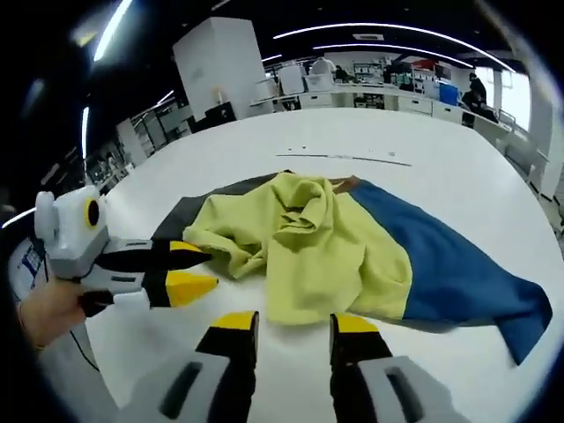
| camera-to-dark grey sleeve at [189, 215] distance (cm) | 27.4 |
| pixel [217, 90] → the dark grey sleeve at [189, 215] length (cm) | 255.6 |
| pixel [149, 173] z distance from camera (cm) | 71.8 |
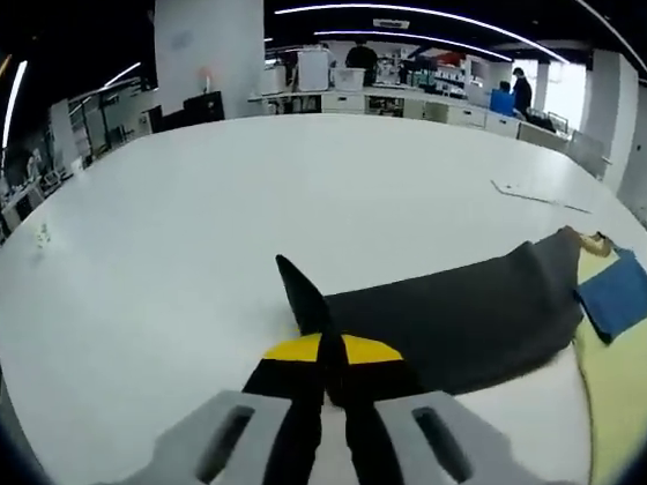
| camera-to-dark grey sleeve at [456, 308] distance (cm) | 17.9 |
| the dark grey sleeve at [456, 308] → pixel [227, 335] length (cm) | 19.2 |
| pixel [476, 148] z distance from camera (cm) | 55.8 |
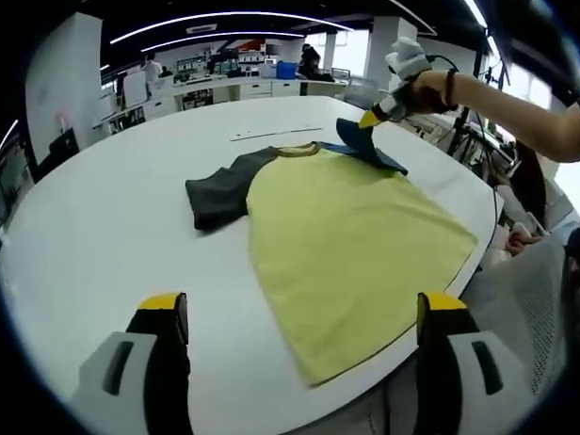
| camera-to-yellow T-shirt at [347, 245] distance (cm) | 24.8 |
| the blue sleeve at [362, 141] → the yellow T-shirt at [347, 245] length (cm) | 23.0 |
| pixel [171, 149] z distance from camera (cm) | 46.8 |
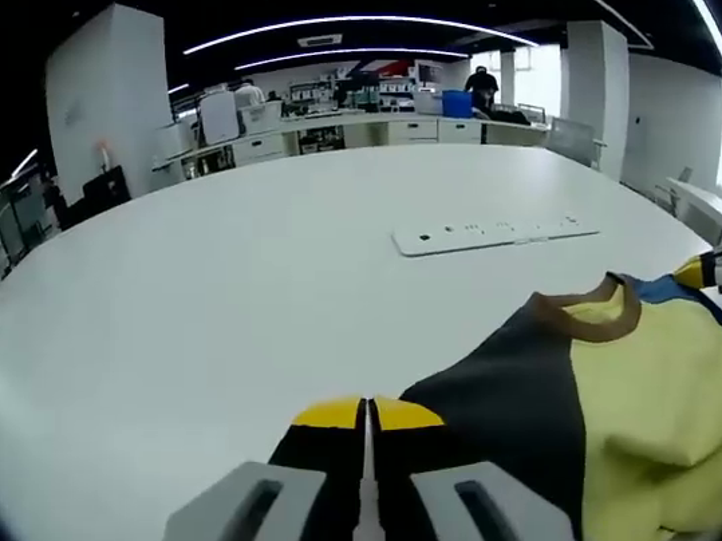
| camera-to-white power strip at [498, 232] distance (cm) | 29.2 |
| the white power strip at [498, 232] → the white table at [190, 272] length (cm) | 34.9 |
| the white table at [190, 272] z distance from camera (cm) | 27.7 |
